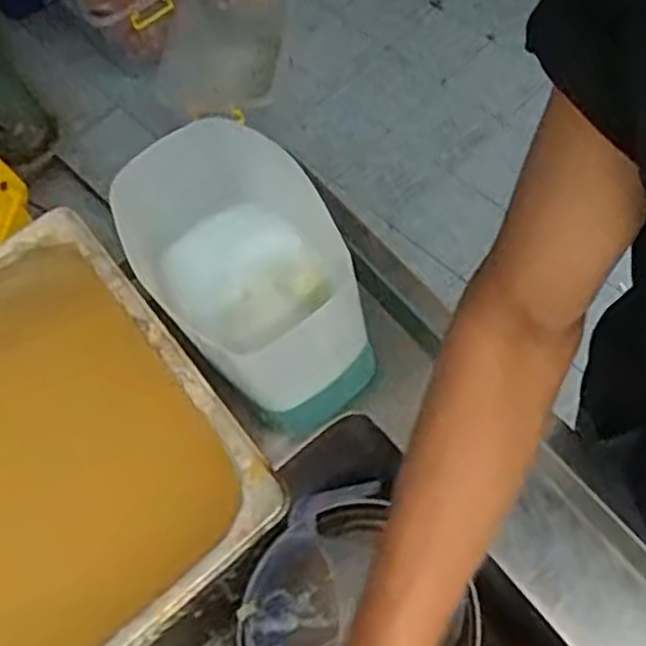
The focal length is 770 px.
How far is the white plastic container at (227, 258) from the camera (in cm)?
59.3
